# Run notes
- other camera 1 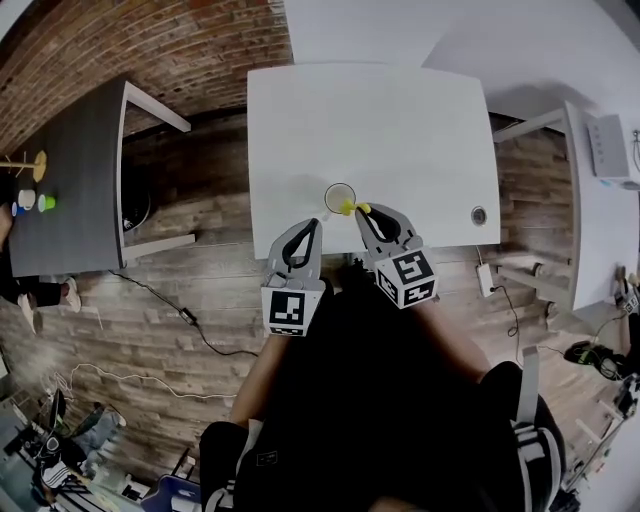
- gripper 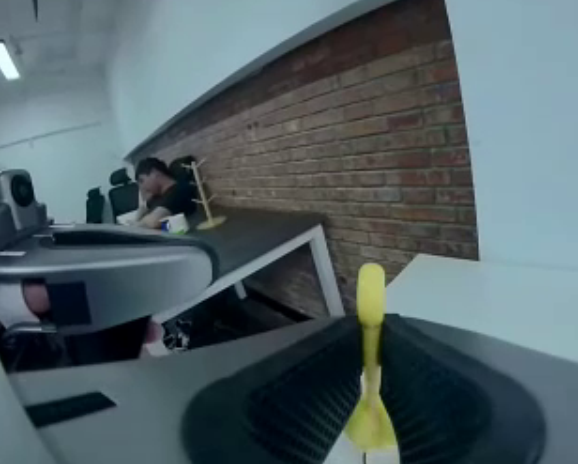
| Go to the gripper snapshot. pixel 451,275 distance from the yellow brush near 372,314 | 0.503 m |
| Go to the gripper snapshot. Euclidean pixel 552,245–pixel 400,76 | 0.577 m |
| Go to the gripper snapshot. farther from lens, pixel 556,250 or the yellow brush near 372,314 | pixel 556,250 |
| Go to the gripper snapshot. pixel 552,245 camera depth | 0.375 m |
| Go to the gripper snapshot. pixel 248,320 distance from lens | 1.920 m |
